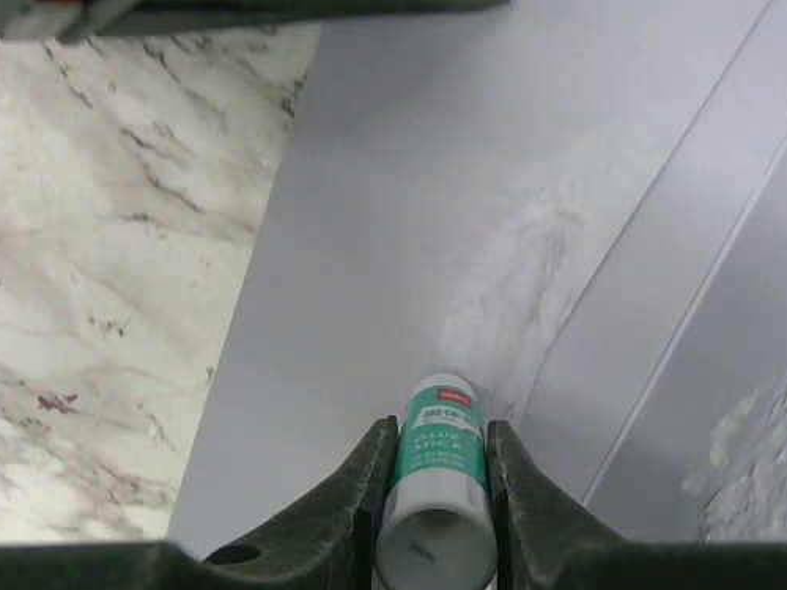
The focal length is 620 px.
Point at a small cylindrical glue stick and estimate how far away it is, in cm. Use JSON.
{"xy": [436, 551], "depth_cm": 9.8}
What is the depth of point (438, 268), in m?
0.160
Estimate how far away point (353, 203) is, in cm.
16.0
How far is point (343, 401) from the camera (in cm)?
17.6
